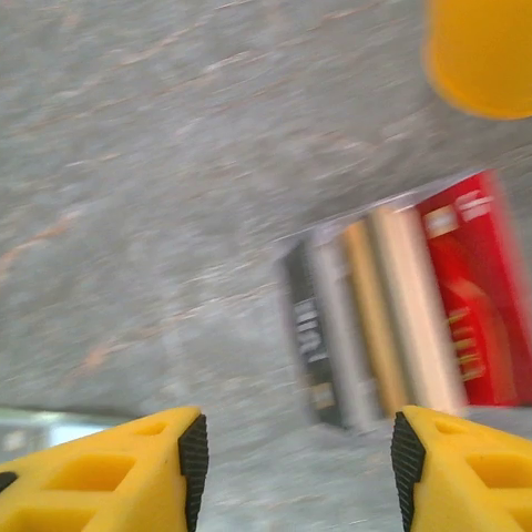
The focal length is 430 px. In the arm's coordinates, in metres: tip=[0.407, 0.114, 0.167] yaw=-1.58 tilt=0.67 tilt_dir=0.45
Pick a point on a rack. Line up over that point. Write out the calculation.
Rack: at (416, 317)
Where the gripper would land: (370, 376)
Gap right in the image ≈ 0.020 m
Gap up in the image ≈ 0.024 m
Image right, in the arm's axes = (cos(yaw), sin(yaw)) = (cos(-1.58), sin(-1.58)) = (-0.009, -1.000)
Image up, in the arm's axes = (-sin(yaw), cos(yaw)) = (1.000, -0.009)
Move = gap right · image right + gap up · image up = 0.020 · (-0.009, -1.000) + 0.024 · (1.000, -0.009) = (0.024, -0.020) m
Goal = tip + move = (0.407, 0.114) + (0.024, -0.020) = (0.431, 0.094) m
Distance to move = √(0.024² + (-0.020)²) = 0.031 m
Lined up to begin with (within 0.02 m)? 0.031 ≥ 0.02, so no
